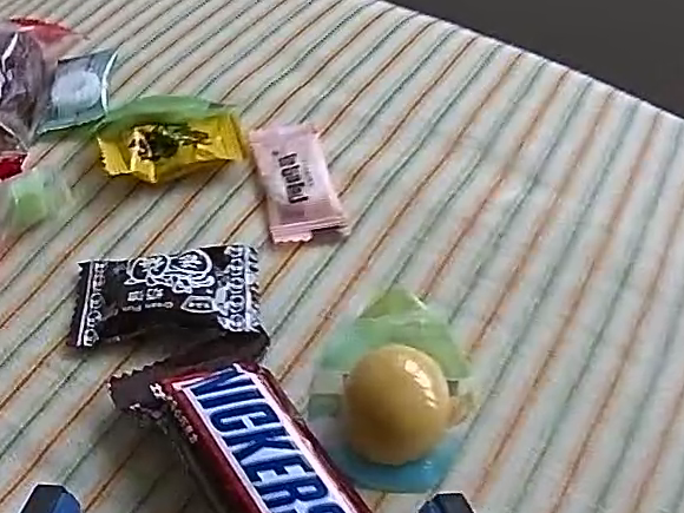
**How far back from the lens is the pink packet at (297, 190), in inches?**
8 in

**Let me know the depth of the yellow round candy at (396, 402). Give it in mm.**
160 mm

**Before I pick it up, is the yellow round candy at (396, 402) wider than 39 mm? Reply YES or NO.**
NO

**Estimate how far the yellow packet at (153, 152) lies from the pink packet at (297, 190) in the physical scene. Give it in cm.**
5 cm

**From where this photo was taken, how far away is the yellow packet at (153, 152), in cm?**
22 cm

